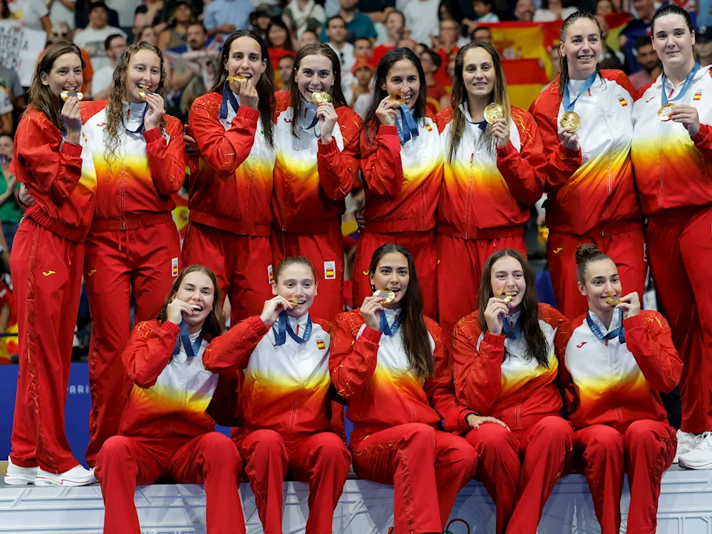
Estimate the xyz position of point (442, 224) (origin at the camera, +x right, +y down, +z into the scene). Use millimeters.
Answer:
(451, -222, 10157)

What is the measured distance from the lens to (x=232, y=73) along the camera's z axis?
990 centimetres

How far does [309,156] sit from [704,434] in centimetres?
248

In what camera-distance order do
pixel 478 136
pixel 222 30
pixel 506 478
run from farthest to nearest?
pixel 222 30 → pixel 478 136 → pixel 506 478

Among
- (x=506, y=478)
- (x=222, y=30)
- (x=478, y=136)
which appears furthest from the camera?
(x=222, y=30)

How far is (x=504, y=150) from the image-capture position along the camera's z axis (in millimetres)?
9572

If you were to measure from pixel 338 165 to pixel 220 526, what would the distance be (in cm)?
234

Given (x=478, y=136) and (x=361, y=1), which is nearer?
(x=478, y=136)

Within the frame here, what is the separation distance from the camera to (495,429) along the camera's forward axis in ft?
28.2

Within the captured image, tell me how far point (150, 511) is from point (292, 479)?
661 mm

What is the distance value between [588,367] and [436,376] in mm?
733

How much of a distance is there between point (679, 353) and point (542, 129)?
4.56ft

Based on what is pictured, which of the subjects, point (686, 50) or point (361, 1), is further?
point (361, 1)

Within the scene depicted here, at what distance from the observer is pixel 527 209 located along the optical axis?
10233mm

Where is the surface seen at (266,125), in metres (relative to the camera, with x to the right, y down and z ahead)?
(-0.47, -0.74, 10.12)

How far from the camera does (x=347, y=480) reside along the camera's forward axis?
9050 millimetres

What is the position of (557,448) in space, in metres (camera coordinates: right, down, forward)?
(0.88, 0.79, 8.47)

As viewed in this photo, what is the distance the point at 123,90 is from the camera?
965 centimetres

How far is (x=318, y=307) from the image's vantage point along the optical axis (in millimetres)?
9999

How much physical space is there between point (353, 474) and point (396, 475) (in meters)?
1.05

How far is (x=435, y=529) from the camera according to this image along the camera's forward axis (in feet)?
26.6

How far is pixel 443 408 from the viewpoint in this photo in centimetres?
913
